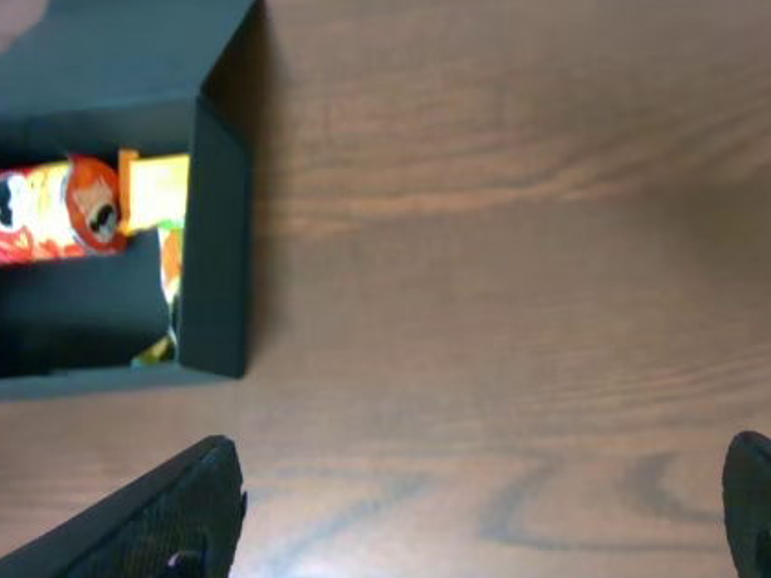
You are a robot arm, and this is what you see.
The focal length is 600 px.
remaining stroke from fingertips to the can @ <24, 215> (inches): 11.4
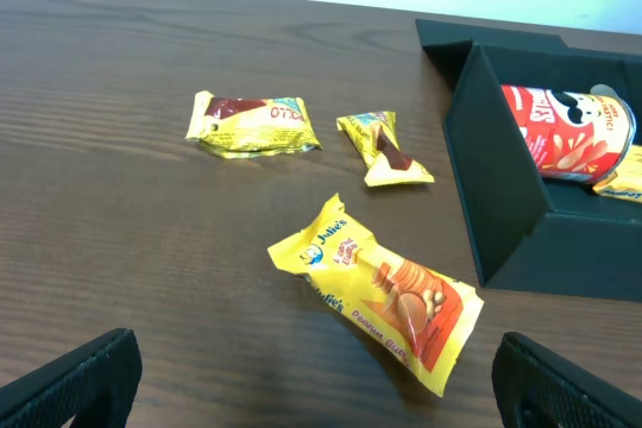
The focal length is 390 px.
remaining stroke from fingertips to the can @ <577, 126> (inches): 7.9
